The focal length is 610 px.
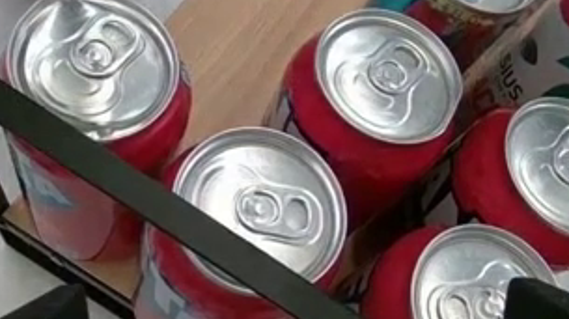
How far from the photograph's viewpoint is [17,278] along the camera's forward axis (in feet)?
1.002

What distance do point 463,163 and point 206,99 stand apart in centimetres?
15.3

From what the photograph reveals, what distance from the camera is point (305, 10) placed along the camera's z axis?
38.4cm

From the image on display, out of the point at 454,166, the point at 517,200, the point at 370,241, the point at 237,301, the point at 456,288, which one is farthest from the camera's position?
the point at 370,241

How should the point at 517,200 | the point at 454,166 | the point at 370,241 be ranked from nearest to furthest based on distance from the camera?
the point at 517,200, the point at 454,166, the point at 370,241

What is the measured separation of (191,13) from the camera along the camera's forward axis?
1.164 feet

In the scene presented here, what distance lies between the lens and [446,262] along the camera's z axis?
0.199 metres

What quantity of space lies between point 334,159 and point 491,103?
102 millimetres

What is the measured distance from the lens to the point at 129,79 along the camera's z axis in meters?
0.188

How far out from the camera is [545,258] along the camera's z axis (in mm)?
217

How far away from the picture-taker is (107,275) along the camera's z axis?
27.5 centimetres

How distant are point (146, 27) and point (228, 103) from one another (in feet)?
0.458

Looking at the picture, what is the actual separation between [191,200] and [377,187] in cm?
7.3

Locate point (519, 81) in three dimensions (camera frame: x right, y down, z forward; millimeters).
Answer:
(96, -31, 260)

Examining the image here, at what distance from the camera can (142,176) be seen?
0.165 metres

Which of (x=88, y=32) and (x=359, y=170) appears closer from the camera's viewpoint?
(x=88, y=32)

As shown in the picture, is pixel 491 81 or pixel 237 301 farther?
pixel 491 81

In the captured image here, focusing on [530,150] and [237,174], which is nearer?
[237,174]

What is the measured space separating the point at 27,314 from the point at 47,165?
10.2 centimetres

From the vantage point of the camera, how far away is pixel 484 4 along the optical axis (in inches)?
9.10

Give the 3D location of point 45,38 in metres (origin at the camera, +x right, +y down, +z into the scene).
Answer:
(-0.074, -0.037, 0.185)

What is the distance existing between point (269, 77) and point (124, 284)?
147 mm

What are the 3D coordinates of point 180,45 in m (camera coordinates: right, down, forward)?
(-0.059, -0.063, 0.344)
